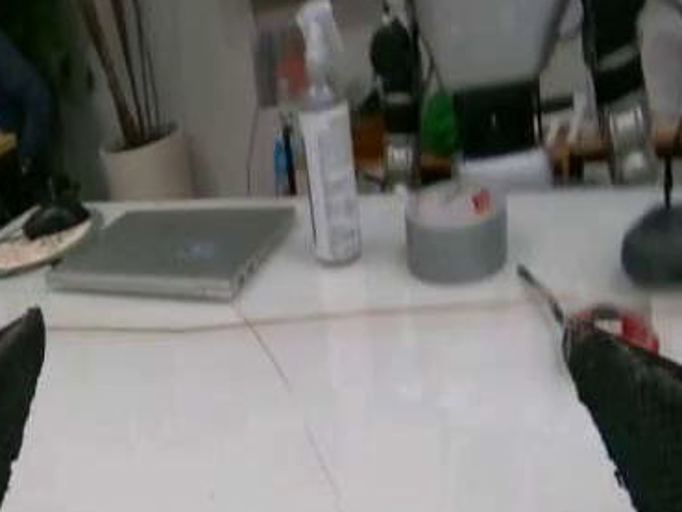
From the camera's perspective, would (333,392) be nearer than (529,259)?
Yes

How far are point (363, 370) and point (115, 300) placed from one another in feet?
1.169

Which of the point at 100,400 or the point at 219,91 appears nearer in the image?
the point at 100,400

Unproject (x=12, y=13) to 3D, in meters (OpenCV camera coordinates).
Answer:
(-1.482, -0.828, 2.553)

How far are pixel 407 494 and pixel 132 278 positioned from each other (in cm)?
44.3

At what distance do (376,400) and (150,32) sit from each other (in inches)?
103.91

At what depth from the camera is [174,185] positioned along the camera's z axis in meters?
2.571

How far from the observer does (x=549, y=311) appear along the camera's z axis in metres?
0.569

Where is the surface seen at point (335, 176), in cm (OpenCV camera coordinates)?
(-0.9, -6.4, 67.2)

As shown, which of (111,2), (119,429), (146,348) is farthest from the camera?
(111,2)

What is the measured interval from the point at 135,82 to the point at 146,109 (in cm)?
11.5

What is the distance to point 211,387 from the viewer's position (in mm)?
544

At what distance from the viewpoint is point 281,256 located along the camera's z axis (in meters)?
0.743

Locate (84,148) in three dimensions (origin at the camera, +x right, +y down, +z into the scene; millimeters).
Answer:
(-1378, -438, 3071)

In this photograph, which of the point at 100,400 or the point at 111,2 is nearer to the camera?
the point at 100,400

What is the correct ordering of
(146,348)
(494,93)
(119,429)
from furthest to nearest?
(494,93) → (146,348) → (119,429)

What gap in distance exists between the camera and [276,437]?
1.563 ft

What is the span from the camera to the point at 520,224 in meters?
0.712

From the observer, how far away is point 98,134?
3001 millimetres

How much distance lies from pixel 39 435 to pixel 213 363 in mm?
173

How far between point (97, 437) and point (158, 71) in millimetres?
2575

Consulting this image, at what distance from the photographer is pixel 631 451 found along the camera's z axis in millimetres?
106

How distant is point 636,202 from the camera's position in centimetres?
71.7
